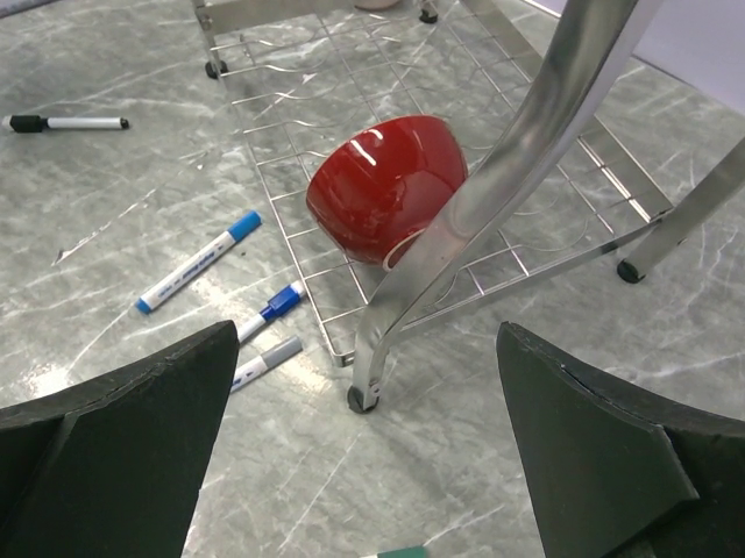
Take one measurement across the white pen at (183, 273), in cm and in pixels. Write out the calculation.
Physical size ≈ 12.1 cm
Edge pixels: (140, 308), (257, 215)
Apparent size = sqrt((257 - 140)^2 + (308 - 215)^2) = 149 px
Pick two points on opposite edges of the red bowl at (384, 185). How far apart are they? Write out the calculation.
Physical size ≈ 10.2 cm
Edge pixels: (335, 241), (439, 118)
Apparent size = sqrt((439 - 335)^2 + (241 - 118)^2) = 161 px
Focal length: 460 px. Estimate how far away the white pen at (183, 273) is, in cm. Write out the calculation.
Depth = focal length * physical size / apparent size = 460 * 12.1 / 149 = 37.4 cm
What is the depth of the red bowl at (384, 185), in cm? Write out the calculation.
Depth = focal length * physical size / apparent size = 460 * 10.2 / 161 = 29.1 cm
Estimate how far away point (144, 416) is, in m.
0.094
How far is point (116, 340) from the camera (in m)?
0.349
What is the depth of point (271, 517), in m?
0.300
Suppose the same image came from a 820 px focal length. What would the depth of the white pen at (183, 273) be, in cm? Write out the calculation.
Depth = focal length * physical size / apparent size = 820 * 12.1 / 149 = 66.6 cm
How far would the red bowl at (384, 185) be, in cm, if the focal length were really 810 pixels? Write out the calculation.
Depth = focal length * physical size / apparent size = 810 * 10.2 / 161 = 51.3 cm
